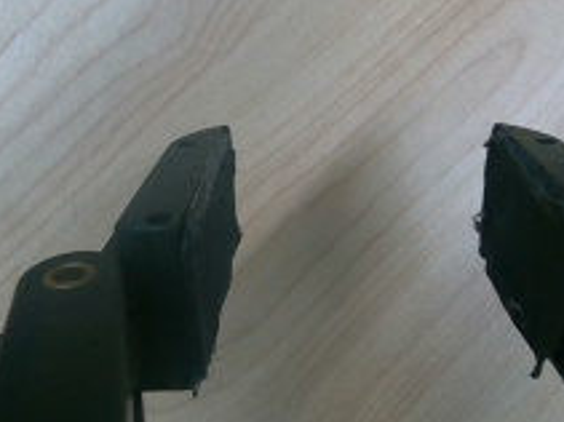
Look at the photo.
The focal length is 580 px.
| camera depth of point (469,316) | 0.142 meters |
| point (375,345) range from camera | 0.143 meters |
| point (485,412) observed depth | 0.144 meters |
| depth to point (193,116) | 0.139 meters |
